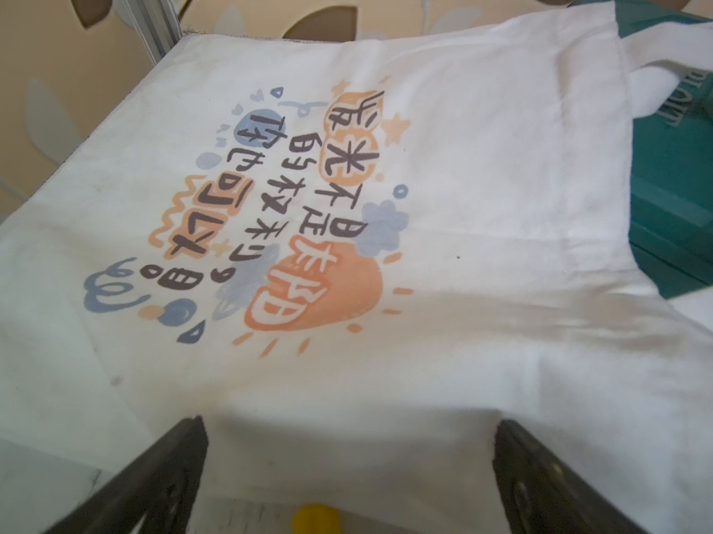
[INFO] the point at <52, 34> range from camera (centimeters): 26.7
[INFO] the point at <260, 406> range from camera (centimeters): 11.0
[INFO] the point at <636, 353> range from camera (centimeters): 9.5
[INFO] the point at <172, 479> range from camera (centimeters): 7.8
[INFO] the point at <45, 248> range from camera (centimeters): 18.3
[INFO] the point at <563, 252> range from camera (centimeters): 15.7
